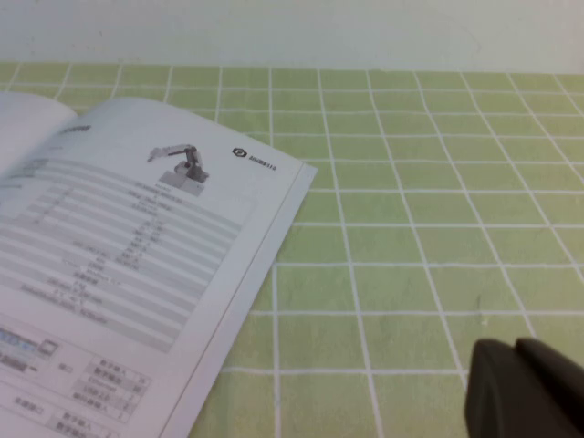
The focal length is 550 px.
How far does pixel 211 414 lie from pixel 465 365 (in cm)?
14.2

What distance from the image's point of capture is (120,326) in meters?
0.305

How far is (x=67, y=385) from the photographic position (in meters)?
0.278

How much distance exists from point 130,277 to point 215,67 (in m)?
0.292

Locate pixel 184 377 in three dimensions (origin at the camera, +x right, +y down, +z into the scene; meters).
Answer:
(-0.055, 0.076, 0.290)

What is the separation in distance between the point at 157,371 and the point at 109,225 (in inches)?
4.15

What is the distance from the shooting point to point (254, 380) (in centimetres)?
29.3

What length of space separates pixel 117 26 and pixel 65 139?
0.175m

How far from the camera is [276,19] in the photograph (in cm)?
53.6

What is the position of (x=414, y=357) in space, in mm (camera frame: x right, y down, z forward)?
(70, 71, 312)

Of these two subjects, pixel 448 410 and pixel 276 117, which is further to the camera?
pixel 276 117

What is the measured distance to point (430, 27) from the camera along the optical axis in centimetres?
55.3

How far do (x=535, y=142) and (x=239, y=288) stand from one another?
31.1 cm

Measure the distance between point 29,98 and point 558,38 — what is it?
20.03 inches

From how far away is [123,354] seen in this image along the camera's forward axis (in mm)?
295

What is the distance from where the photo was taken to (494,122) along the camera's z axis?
510 millimetres

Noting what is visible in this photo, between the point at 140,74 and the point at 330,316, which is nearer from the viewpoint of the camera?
the point at 330,316

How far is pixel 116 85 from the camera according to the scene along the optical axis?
50.7 centimetres

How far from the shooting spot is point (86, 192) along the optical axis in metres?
0.364

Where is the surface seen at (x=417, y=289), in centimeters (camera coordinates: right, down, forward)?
(8.0, 3.7, 35.0)
